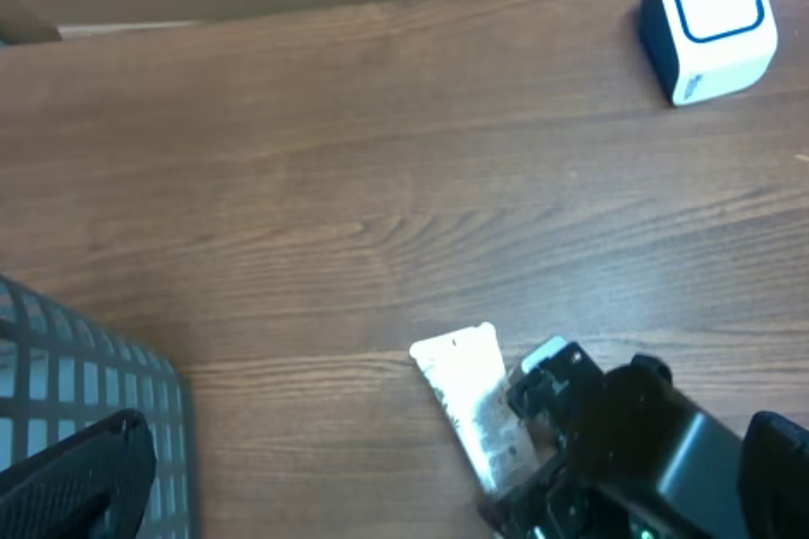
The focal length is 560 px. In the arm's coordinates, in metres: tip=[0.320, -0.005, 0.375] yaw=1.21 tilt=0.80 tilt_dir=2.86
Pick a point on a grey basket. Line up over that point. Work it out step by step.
Grey basket: at (9, 371)
Going straight down, the gripper lands at: (470, 442)
Error right in the image ~ -0.220 m
Error up in the image ~ 0.029 m
Image right, in the arm's axes = (cos(yaw), sin(yaw)) = (cos(1.21), sin(1.21)) = (0.353, 0.936)
Image up, in the arm's axes = (-sin(yaw), cos(yaw)) = (-0.936, 0.353)
Move = error right * image right + error up * image up = -0.220 * (0.353, 0.936) + 0.029 * (-0.936, 0.353) = (-0.105, -0.196) m
Goal = tip + move = (0.320, -0.005) + (-0.105, -0.196) = (0.215, -0.201) m
Distance to move = sqrt((-0.105)**2 + (-0.196)**2) = 0.222 m
Already lined up (within 0.02 m)? 0.222 >= 0.02, so no
